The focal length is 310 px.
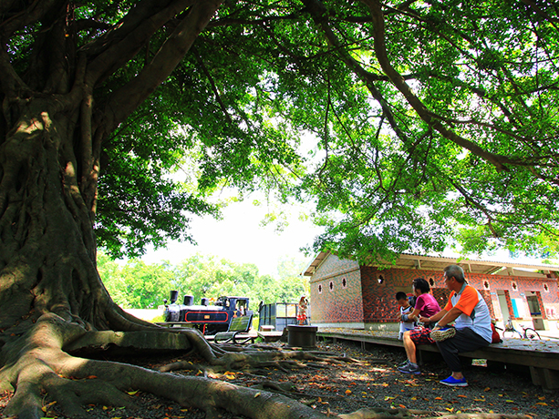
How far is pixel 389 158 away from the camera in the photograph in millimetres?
10346

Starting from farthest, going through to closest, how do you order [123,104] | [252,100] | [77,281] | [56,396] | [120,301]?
1. [120,301]
2. [252,100]
3. [123,104]
4. [77,281]
5. [56,396]

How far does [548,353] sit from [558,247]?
36.3 ft

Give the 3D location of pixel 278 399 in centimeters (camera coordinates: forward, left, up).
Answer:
(231, 0, -142)

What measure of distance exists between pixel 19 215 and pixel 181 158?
11180 millimetres

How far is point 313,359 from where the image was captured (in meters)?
5.57

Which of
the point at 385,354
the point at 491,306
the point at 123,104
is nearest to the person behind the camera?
the point at 123,104

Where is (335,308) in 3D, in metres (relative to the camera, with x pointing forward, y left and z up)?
(19.13, -3.47, -6.13)

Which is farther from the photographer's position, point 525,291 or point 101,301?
point 525,291

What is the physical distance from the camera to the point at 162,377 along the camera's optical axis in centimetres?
279

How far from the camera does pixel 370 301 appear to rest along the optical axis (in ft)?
53.4

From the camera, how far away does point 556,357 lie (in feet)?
12.1

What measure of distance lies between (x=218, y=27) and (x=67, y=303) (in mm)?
8127

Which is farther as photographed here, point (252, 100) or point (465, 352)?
point (252, 100)

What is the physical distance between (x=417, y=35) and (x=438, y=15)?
2.18ft

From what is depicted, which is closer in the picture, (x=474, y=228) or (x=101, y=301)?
(x=101, y=301)

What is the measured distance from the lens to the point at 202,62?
869cm

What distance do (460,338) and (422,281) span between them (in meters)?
1.40

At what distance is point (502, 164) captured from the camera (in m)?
6.49

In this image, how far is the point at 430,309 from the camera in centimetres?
563

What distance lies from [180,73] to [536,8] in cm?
841

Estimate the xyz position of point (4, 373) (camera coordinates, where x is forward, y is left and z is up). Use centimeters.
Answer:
(261, 229, -136)

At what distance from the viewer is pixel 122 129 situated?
9.29 m
